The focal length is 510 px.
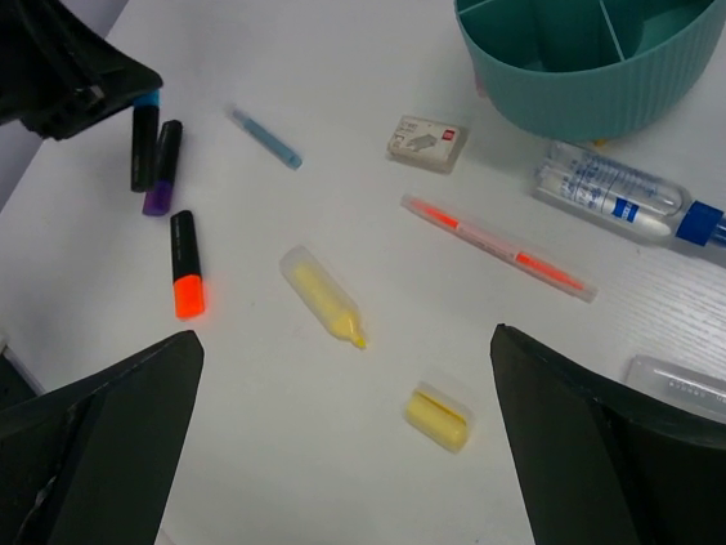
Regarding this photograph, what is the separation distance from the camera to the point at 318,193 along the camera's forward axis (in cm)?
43.0

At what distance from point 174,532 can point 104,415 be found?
1.196 feet

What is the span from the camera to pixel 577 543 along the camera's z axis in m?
0.09

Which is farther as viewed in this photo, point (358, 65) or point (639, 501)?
point (358, 65)

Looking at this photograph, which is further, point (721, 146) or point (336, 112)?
point (336, 112)

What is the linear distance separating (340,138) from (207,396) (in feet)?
0.80

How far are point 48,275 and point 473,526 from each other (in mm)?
509

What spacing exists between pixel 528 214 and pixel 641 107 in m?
0.09

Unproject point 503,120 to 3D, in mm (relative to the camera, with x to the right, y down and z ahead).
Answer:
(105, -113, 377)

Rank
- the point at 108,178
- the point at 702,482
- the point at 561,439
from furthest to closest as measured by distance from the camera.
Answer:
1. the point at 108,178
2. the point at 561,439
3. the point at 702,482

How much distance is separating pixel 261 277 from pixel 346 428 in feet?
0.48

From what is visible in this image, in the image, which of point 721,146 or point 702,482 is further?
point 721,146

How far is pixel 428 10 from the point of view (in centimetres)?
43.8

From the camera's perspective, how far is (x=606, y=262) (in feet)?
1.05

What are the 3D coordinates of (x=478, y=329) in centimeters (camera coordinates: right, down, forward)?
(7.7, 3.8, 34.1)

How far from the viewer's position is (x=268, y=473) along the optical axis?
376 millimetres

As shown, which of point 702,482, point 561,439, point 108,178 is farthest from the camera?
point 108,178

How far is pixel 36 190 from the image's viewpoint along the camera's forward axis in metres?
0.62

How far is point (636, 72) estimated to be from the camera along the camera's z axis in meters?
0.26

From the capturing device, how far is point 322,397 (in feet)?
1.23

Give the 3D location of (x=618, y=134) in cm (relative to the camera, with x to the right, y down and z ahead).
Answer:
(16.0, -8.7, 31.7)

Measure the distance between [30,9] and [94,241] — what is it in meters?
0.26

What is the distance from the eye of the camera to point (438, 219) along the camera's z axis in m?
0.37
